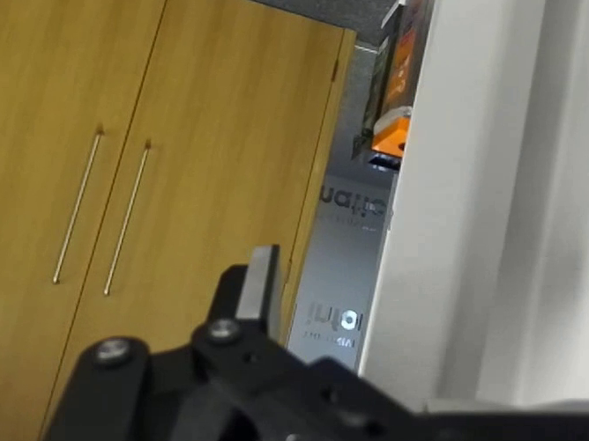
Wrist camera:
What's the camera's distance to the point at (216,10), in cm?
288 cm.
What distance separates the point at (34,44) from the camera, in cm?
274 cm.
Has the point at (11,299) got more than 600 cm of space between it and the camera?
No.
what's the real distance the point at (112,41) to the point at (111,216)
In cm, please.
81 cm.
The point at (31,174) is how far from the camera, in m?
2.68 m.
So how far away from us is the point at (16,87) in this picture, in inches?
107 in.
